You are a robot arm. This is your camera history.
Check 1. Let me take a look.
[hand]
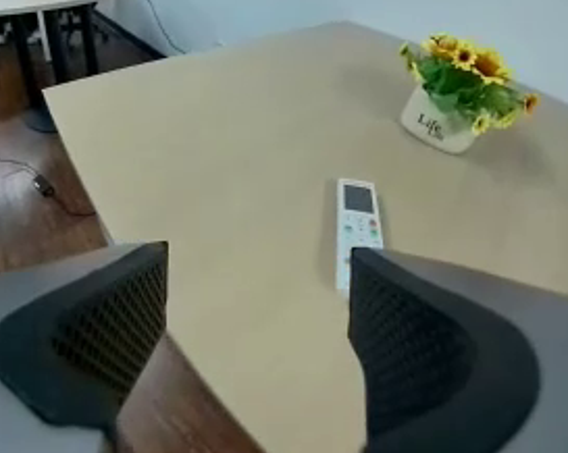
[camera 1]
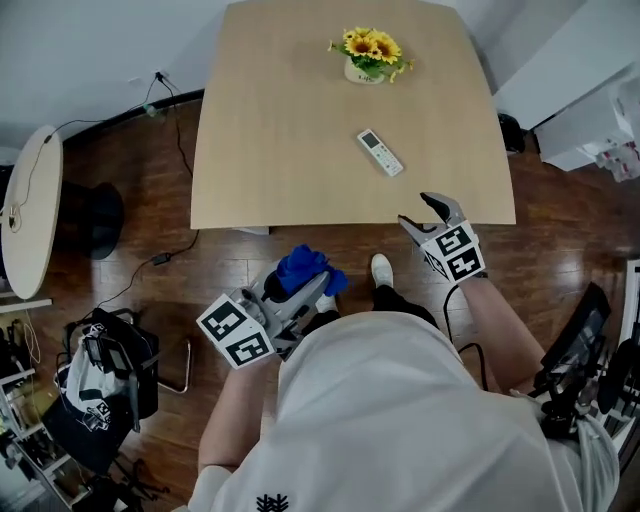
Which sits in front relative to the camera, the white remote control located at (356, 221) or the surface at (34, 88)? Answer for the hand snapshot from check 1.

the white remote control located at (356, 221)

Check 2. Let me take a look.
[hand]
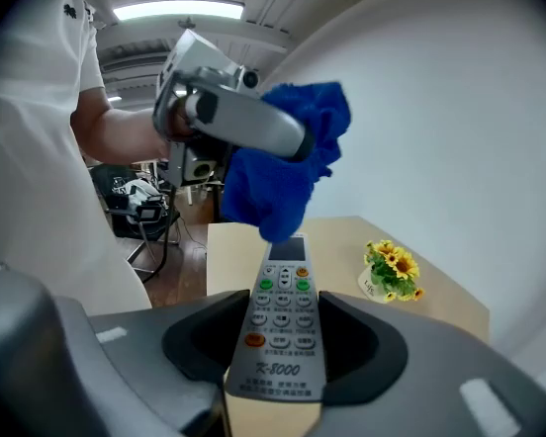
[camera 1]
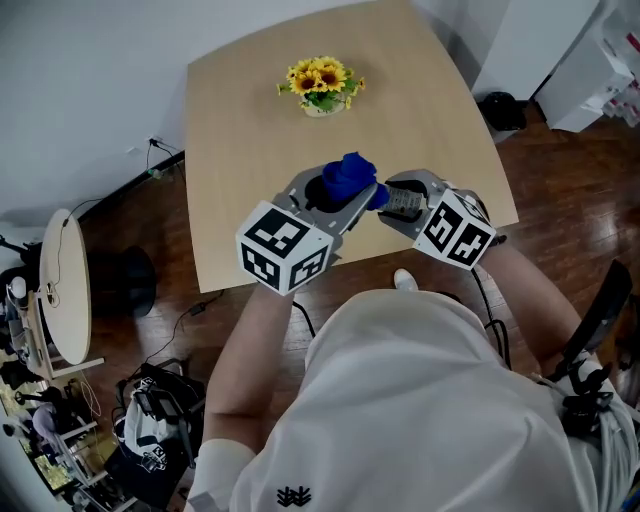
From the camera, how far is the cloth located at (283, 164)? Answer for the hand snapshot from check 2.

7.0 cm

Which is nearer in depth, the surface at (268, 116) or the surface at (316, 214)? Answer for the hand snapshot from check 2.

the surface at (268, 116)

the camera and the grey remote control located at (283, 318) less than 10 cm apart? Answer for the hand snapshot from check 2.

yes

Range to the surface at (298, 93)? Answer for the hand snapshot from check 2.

7.1 cm

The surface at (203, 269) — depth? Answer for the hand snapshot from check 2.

127.5 cm

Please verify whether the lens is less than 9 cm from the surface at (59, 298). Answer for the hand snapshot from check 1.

yes

